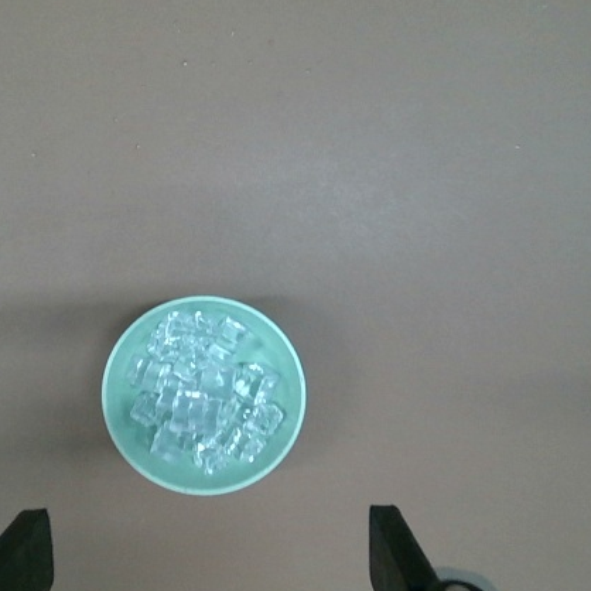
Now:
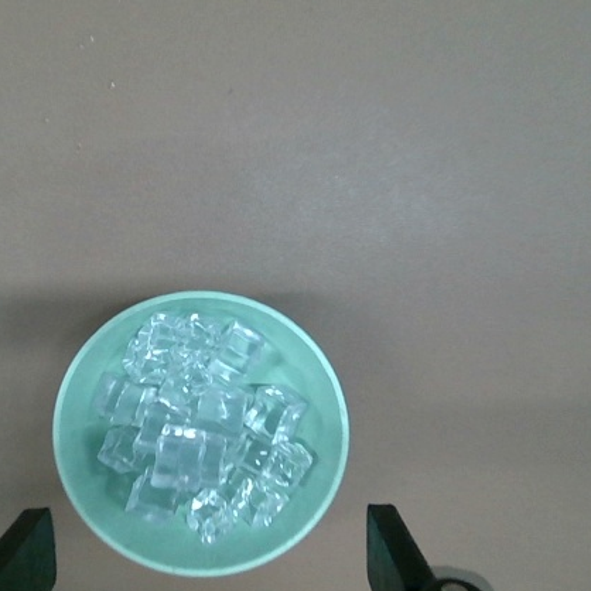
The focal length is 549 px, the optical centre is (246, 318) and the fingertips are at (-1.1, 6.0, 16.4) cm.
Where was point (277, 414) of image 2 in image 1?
[257, 383]
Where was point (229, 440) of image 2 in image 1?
[224, 401]
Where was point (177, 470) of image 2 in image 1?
[187, 422]
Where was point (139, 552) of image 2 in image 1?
[160, 478]
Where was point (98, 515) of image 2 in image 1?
[132, 453]
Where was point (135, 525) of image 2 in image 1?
[157, 461]
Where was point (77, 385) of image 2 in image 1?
[116, 364]
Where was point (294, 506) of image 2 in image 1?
[270, 448]
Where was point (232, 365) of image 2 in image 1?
[225, 348]
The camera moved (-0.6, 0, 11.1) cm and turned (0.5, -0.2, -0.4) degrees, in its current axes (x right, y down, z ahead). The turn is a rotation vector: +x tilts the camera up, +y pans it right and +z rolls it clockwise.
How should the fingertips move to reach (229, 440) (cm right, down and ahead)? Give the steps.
In image 1: (224, 401)
Lens distortion: small
Without the rotation = (224, 401) rotated by (-0.5, 0.2, 0.4) degrees = (225, 406)
Parallax in y = 406 - 440 = -34 px
Pixels from centre = 406 - 318 = 88 px
Depth = (focal length · move down - pixels from centre · move ahead) / parallax = (549 · 0 - 88 · 11.1) / (-34) = (0 - 976.8) / (-34) = -976.8 / (-34) = 28.7 cm
Right of the camera = (x - centre x) · depth / focal length = (229 - 246) · 28.7 / 549 = -0.9 cm
Down from the camera = (y - centre y) · depth / focal length = (440 - 318) · 28.7 / 549 = 6.4 cm
Offset = (right, down, depth) - fingertips = (-0.9, 6.4, 28.7) - (-1.1, 6.0, 16.4) = (0.2, 0.4, 12.3) cm
Would the fingertips close on that exact spot? no
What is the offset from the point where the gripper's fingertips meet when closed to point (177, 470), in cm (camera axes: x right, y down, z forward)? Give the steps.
In image 1: (187, 422)
Lens distortion: too large to triangulate
Depth by eye ≈ 27.7 cm
Right of the camera = (x - centre x) · depth / focal length = (177 - 246) · 27.7 / 549 = -3.5 cm
Down from the camera = (y - centre y) · depth / focal length = (470 - 318) · 27.7 / 549 = 7.7 cm
Offset = (right, down, depth) - fingertips = (-3.5, 7.7, 27.7) - (-1.1, 6.0, 16.4) = (-2.4, 1.7, 11.3) cm
Would the fingertips close on that exact spot? no
